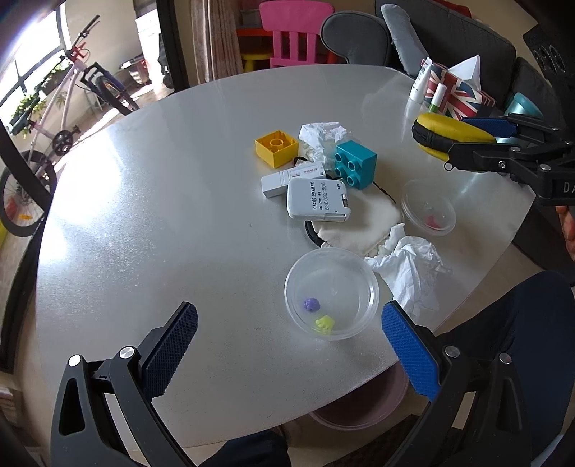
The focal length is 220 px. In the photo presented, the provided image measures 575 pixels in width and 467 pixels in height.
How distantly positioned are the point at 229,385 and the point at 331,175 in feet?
0.621

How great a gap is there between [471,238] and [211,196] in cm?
27.6

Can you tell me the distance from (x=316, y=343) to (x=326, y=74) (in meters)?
0.487

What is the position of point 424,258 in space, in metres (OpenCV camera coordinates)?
(0.096, 0.011, 0.137)

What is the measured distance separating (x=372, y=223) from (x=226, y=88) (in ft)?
1.189

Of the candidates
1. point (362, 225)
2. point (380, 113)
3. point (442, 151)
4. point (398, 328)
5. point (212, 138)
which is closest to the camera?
point (398, 328)

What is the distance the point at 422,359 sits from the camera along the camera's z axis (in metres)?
0.067

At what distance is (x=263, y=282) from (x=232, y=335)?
0.045 metres

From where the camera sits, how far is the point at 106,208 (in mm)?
193

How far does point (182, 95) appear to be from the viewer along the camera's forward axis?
0.324 m

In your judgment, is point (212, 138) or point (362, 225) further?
point (212, 138)

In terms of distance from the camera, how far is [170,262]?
165 mm

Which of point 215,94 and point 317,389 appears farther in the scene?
point 215,94

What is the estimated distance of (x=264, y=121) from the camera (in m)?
0.259

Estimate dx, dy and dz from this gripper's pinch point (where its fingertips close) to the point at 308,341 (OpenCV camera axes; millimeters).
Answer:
(12, 32, 10)

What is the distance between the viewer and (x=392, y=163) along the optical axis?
0.745 feet

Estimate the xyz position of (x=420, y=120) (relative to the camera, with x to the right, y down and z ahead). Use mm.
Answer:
(97, -92, 126)

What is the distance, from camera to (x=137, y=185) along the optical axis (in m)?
0.208

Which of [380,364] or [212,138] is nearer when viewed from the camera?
[380,364]

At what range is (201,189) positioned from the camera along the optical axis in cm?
20.2

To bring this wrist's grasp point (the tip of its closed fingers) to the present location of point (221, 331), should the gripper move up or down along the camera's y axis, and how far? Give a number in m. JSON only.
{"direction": "down", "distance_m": 0.027}

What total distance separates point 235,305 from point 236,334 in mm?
21

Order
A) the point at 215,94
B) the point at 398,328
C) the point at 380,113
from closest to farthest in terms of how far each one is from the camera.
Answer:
the point at 398,328, the point at 380,113, the point at 215,94

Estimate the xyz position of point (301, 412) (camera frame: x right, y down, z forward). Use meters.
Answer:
(0.007, 0.113, 0.116)

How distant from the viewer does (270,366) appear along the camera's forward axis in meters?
0.132

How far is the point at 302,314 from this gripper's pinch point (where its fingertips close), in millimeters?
24

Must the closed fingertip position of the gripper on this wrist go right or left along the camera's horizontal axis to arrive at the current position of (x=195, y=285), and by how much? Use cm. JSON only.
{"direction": "left", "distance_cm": 7.3}
